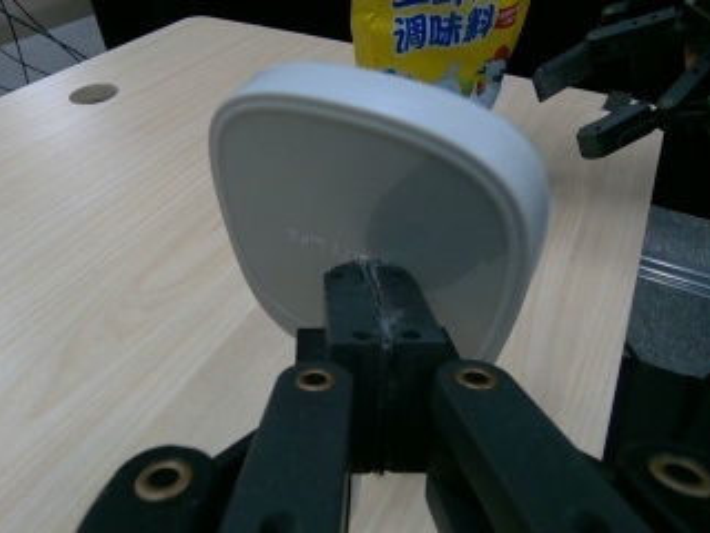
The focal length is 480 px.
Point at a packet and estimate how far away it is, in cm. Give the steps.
Pixel: (438, 41)
Opposite edges: (356, 54), (509, 54)
Size in pixels = 509 − 356 = 153 px
True size ≈ 10.3 cm
Depth = focal length × true size / size in pixels = 480 × 10.3 / 153 = 32.3 cm
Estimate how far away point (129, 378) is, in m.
0.247
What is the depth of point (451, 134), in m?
0.084
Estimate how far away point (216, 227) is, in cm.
33.3
